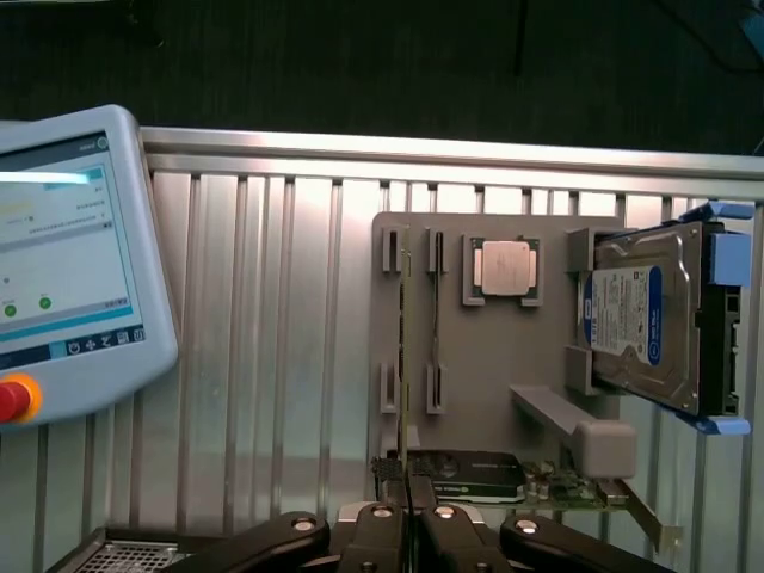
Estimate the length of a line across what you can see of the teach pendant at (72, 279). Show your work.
Physical span ~ 22.5 cm
Opposite edges: (48, 119), (92, 411)
Apparent span = sqrt((92 - 48)**2 + (411 - 119)**2) = 295 px
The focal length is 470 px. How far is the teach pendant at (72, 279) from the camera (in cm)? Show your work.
Depth = focal length * physical span / apparent span = 470 * 22.5 / 295 = 35.8 cm
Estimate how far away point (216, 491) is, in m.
0.391
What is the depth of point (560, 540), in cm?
9.4
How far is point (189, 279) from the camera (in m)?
0.392
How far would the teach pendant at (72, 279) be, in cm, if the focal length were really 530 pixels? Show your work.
Depth = focal length * physical span / apparent span = 530 * 22.5 / 295 = 40.4 cm
